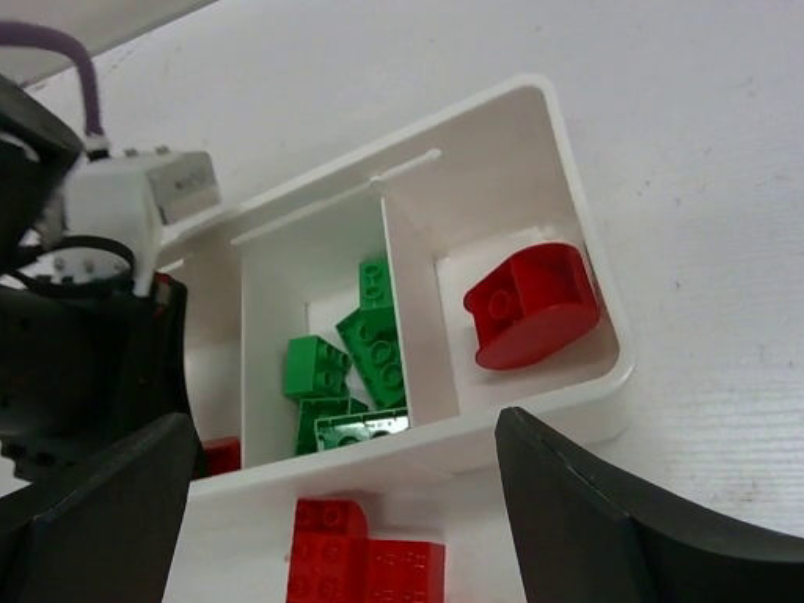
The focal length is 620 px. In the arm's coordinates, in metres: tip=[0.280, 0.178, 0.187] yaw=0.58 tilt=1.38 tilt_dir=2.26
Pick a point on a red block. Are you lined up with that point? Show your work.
Red block: pixel (531, 306)
Where the gripper would land if lowered vertically: (543, 533)
Gap right in the picture ≈ 0.023 m
Gap up in the picture ≈ 0.083 m
Picture right, in the arm's axes = (cos(yaw), sin(yaw)) = (cos(0.58), sin(0.58)) = (0.836, 0.548)
Picture up, in the arm's axes = (-sin(yaw), cos(yaw)) = (-0.548, 0.836)
Move = gap right · picture right + gap up · picture up = 0.023 · (0.836, 0.548) + 0.083 · (-0.548, 0.836) = (-0.026, 0.082) m
Target = tip + move = (0.280, 0.178) + (-0.026, 0.082) = (0.254, 0.260) m
Length of the move = √((-0.026)² + 0.082²) = 0.086 m
Lined up (within 0.02 m)? 0.086 ≥ 0.02, so no
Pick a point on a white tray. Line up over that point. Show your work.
White tray: pixel (476, 182)
Where the gripper would land if lowered vertically: (543, 533)
Gap right in the picture ≈ 0.006 m (as if seen from straight overhead; perspective puts the point's pixel left of the landing spot)
Gap up in the picture ≈ 0.157 m
Picture right, in the arm's axes = (cos(yaw), sin(yaw)) = (cos(0.58), sin(0.58)) = (0.836, 0.548)
Picture up, in the arm's axes = (-sin(yaw), cos(yaw)) = (-0.548, 0.836)
Move = gap right · picture right + gap up · picture up = 0.006 · (0.836, 0.548) + 0.157 · (-0.548, 0.836) = (-0.081, 0.135) m
Target = tip + move = (0.280, 0.178) + (-0.081, 0.135) = (0.199, 0.313) m
Length of the move = √((-0.081)² + 0.135²) = 0.157 m
Lined up before the move (within 0.02 m)? 0.157 ≥ 0.02, so no
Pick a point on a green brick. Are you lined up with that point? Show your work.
Green brick: pixel (316, 363)
Where the gripper would land if lowered vertically: (543, 533)
Gap right in the picture ≈ -0.096 m
Gap up in the picture ≈ 0.092 m
Picture right, in the arm's axes = (cos(yaw), sin(yaw)) = (cos(0.58), sin(0.58)) = (0.836, 0.548)
Picture up, in the arm's axes = (-sin(yaw), cos(yaw)) = (-0.548, 0.836)
Move = gap right · picture right + gap up · picture up = -0.096 · (0.836, 0.548) + 0.092 · (-0.548, 0.836) = (-0.131, 0.024) m
Target = tip + move = (0.280, 0.178) + (-0.131, 0.024) = (0.149, 0.202) m
Length of the move = √((-0.131)² + 0.024²) = 0.133 m
Lined up (within 0.02 m)? 0.133 ≥ 0.02, so no
